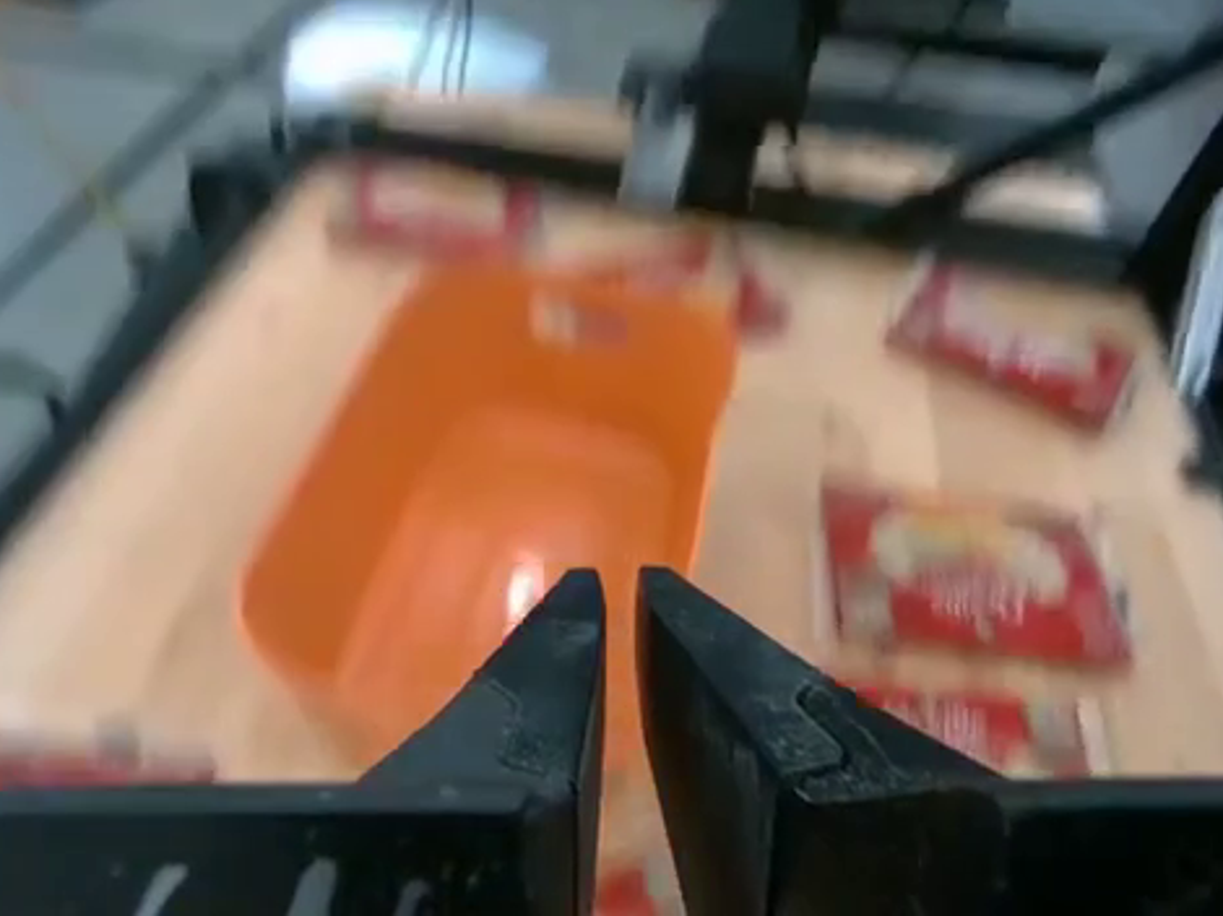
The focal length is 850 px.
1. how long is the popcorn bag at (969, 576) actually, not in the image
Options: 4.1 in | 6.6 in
6.6 in
